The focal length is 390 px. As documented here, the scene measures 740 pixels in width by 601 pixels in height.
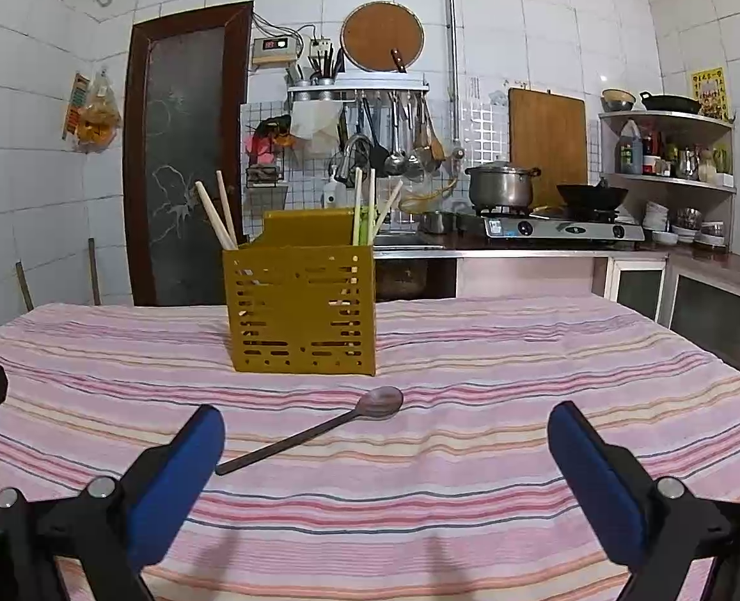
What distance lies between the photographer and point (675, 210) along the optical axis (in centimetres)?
158.5

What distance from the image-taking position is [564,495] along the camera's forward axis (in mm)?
200

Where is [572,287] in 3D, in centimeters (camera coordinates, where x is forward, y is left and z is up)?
(128.4, -72.4, 4.4)

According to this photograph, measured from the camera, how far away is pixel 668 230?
157.3 cm

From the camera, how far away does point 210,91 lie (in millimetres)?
1500

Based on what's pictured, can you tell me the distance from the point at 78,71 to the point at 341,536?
216.7 cm

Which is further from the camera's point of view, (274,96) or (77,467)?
(274,96)

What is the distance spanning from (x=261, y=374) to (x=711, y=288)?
1465 mm

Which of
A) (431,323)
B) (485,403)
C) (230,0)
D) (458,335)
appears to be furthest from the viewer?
(230,0)

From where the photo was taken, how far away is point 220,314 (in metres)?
0.557

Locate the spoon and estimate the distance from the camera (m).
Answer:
(313, 432), 0.284 m

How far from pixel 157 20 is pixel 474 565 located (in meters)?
2.207

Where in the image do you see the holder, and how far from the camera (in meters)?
[302, 307], 0.377 meters

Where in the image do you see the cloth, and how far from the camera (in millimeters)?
(446, 509), 204 millimeters

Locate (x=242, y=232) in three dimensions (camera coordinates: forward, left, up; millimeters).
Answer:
(1672, 567, 299)

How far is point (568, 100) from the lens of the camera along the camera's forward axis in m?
1.558

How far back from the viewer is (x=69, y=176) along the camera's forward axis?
4.561 feet

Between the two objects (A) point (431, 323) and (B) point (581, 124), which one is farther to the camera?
(B) point (581, 124)

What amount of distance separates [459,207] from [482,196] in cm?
31.6

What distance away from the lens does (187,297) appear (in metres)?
1.762
